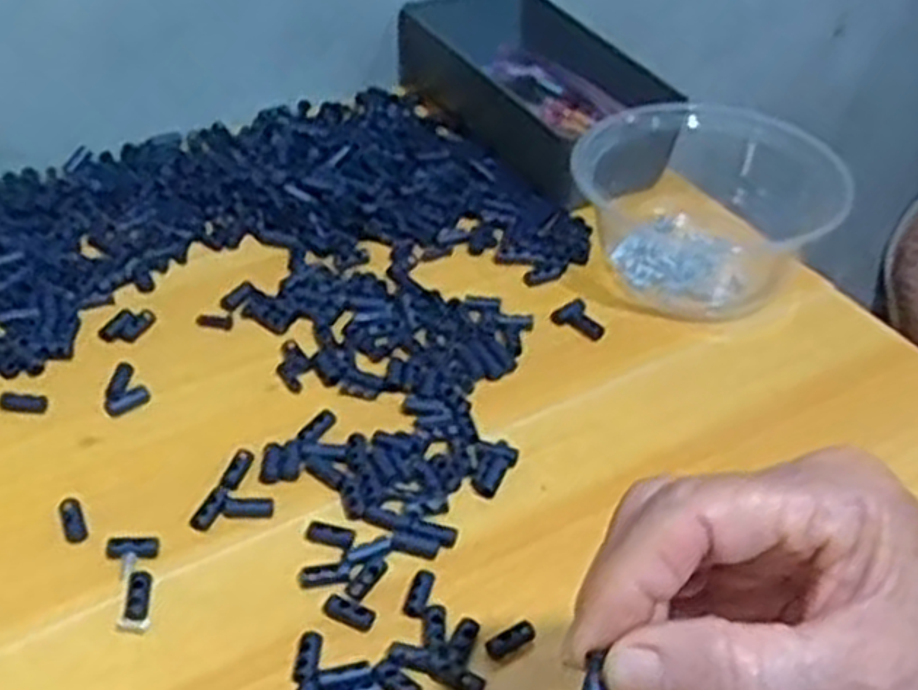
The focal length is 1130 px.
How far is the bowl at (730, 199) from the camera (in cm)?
59.8
